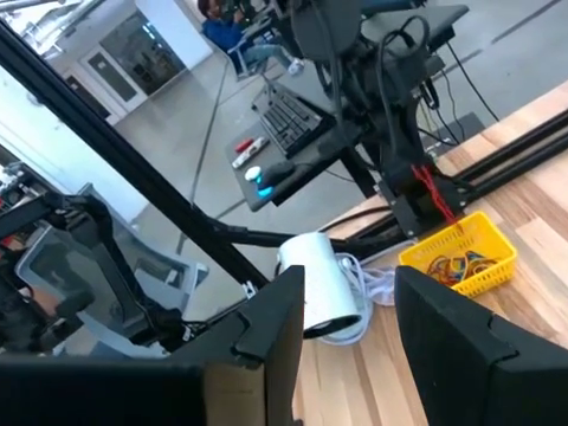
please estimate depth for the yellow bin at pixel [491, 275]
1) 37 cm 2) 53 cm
2)
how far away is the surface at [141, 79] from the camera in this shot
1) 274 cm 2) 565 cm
2)
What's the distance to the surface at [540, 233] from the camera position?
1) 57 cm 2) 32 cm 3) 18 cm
1)
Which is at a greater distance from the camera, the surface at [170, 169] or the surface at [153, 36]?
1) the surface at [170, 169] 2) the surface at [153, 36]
2)
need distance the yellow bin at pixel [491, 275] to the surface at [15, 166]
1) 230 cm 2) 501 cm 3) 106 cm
2)
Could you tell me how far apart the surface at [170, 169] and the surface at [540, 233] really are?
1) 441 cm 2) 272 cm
1)
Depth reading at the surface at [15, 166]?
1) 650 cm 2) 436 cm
2)
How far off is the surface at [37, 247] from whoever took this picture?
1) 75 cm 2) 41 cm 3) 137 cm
3)
